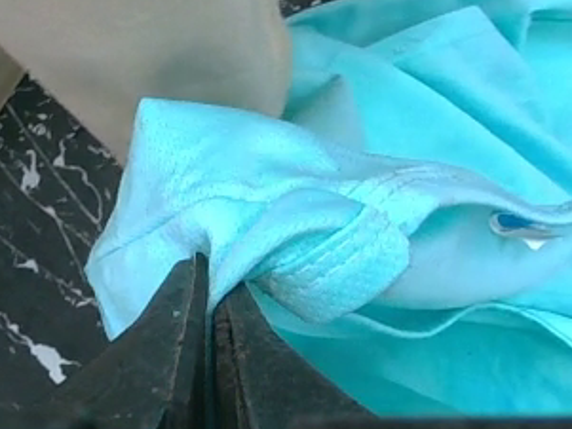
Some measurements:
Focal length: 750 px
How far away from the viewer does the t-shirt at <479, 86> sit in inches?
13.5
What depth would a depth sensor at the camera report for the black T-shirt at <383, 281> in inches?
not in frame
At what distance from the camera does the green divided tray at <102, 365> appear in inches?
not visible
